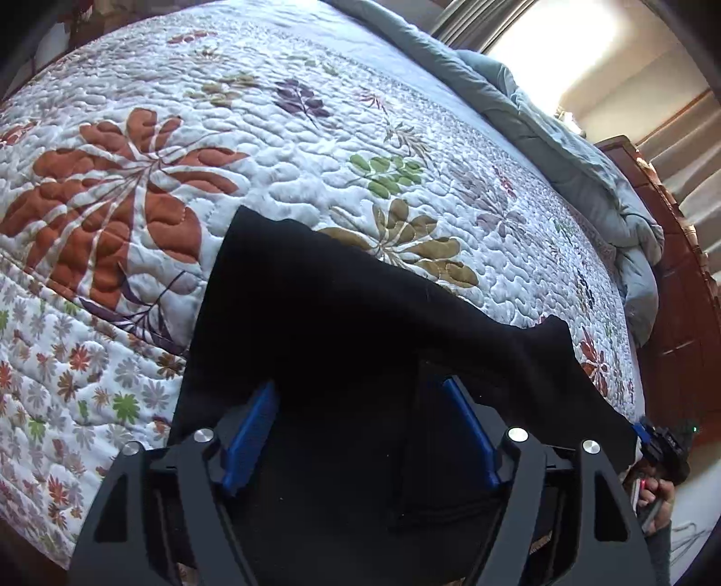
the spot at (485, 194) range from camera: 33.3 centimeters.
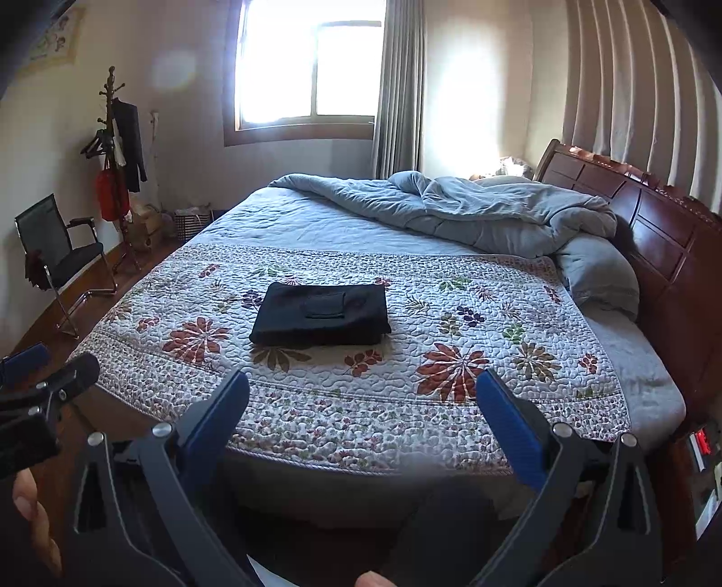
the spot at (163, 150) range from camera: 205.0 centimeters.
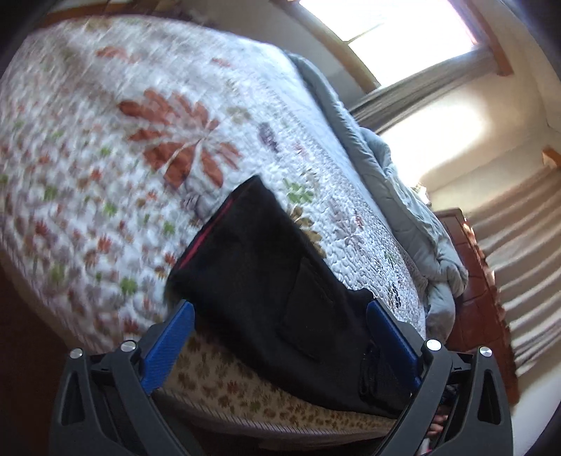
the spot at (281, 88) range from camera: 75.0 centimeters.
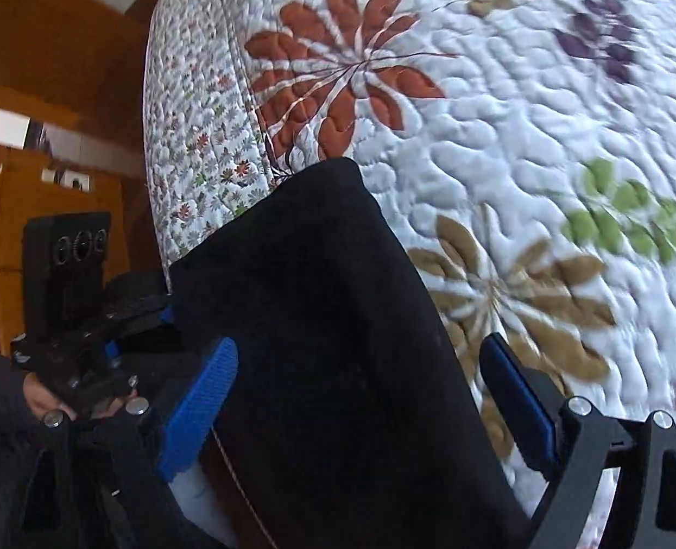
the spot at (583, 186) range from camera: 14.8 centimeters.
